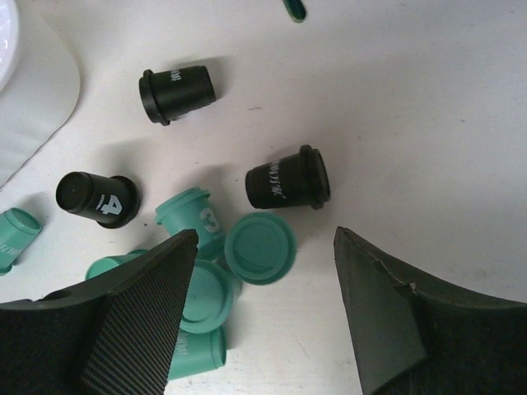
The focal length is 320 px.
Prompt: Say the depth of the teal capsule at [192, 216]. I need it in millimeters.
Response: 180 millimeters.

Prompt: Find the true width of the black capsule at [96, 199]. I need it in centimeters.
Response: 3.0 centimeters.

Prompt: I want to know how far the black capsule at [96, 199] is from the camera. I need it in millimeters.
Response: 189 millimeters.

